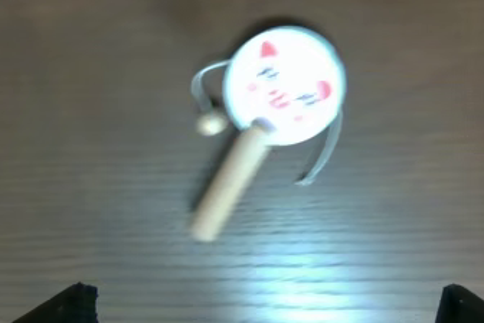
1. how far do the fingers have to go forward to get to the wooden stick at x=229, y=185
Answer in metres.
About 0.110 m, forward only.
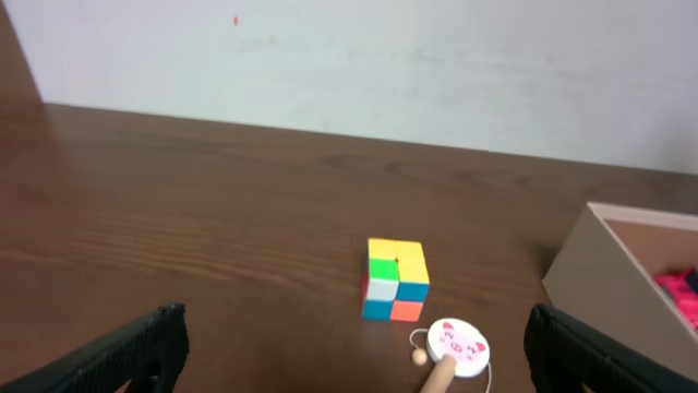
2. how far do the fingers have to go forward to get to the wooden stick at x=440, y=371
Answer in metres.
About 0.110 m, forward only.
